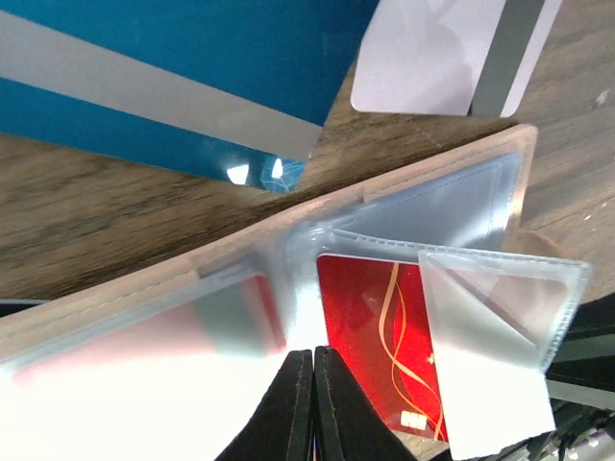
Question: How much extra depth does the surface at (x=322, y=330) have over the surface at (x=355, y=48)?
[A] 0.04 m
[B] 0.02 m
Answer: A

Question: What is the depth value of the surface at (x=209, y=121)?
[A] 0.14 m
[B] 0.07 m
Answer: B

Question: For this photo, is the surface at (x=460, y=69) or the surface at (x=207, y=104) closer to the camera?
[A] the surface at (x=207, y=104)
[B] the surface at (x=460, y=69)
Answer: A

Question: Report the point-to-point distance between the surface at (x=209, y=121) and the surface at (x=322, y=330).
[A] 0.64 m
[B] 0.30 m
[C] 0.07 m
[D] 0.15 m
Answer: C

Question: In three-dimensional space, how far apart are the surface at (x=140, y=284) and the surface at (x=355, y=48)?
[A] 0.03 m
[B] 0.06 m
Answer: B

Question: distance camera the surface at (x=294, y=193)
[A] 0.04 m
[B] 0.42 m
[C] 0.09 m
[D] 0.19 m
Answer: C

